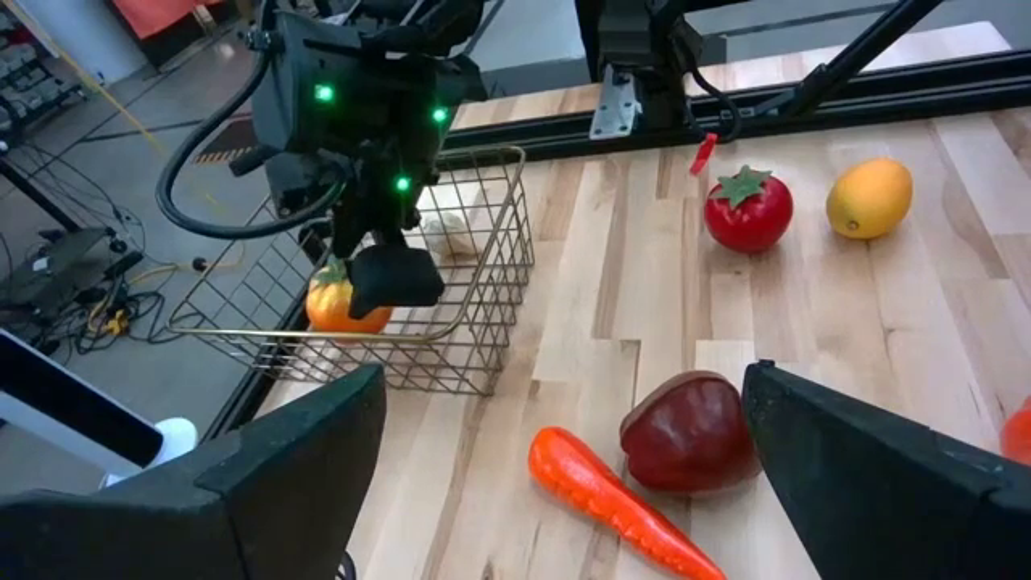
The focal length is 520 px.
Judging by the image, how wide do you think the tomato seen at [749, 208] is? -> 6.9 centimeters.
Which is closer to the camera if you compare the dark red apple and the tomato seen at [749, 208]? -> The dark red apple.
